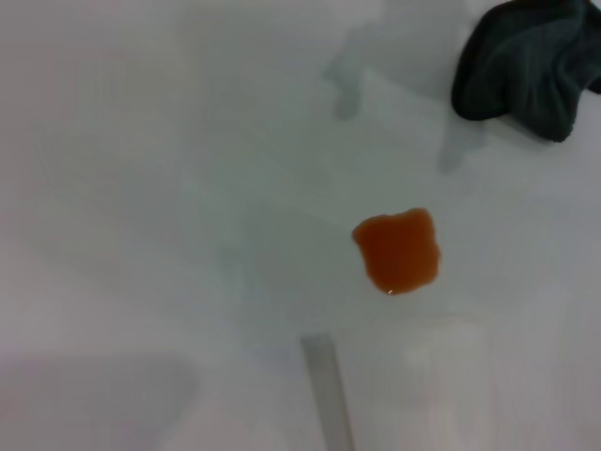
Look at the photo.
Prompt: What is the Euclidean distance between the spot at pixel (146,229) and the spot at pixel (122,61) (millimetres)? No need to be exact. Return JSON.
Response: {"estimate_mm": 111}

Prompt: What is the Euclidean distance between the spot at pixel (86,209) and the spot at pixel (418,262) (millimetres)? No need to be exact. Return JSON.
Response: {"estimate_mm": 185}

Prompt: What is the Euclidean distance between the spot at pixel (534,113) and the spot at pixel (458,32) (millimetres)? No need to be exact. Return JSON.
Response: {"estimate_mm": 85}

